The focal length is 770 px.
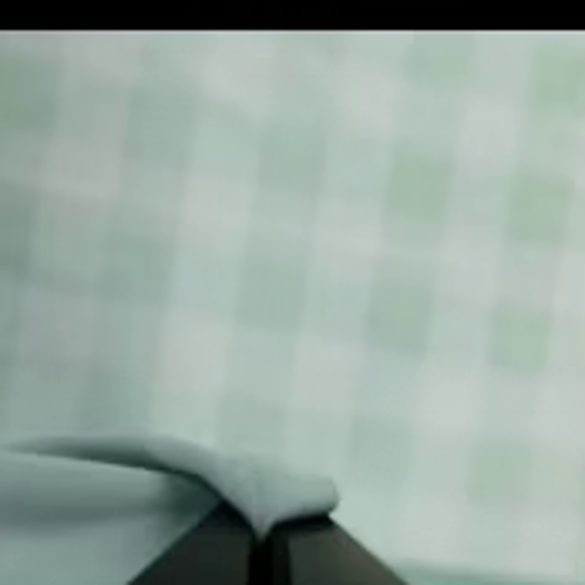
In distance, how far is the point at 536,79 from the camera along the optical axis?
50.4 centimetres

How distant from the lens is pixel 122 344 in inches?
17.46

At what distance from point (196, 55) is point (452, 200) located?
178 mm

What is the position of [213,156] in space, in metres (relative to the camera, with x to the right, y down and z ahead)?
(-0.047, -0.080, 0.463)

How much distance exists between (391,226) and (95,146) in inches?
7.21

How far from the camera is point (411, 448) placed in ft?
1.545

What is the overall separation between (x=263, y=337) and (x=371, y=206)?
0.105 m

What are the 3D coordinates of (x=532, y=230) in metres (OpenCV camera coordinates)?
(0.150, -0.038, 0.495)

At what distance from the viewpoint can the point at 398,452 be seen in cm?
46.9

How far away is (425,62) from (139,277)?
22.1cm

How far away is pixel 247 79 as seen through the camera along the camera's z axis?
0.471m

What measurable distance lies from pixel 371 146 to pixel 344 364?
5.32 inches

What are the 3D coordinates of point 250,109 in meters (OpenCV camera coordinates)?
(-0.025, -0.109, 0.470)

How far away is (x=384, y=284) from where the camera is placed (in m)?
0.479

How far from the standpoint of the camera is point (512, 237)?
493 mm

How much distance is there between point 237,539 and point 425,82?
15.63 inches

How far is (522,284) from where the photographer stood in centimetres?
49.0

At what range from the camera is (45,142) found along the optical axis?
442mm
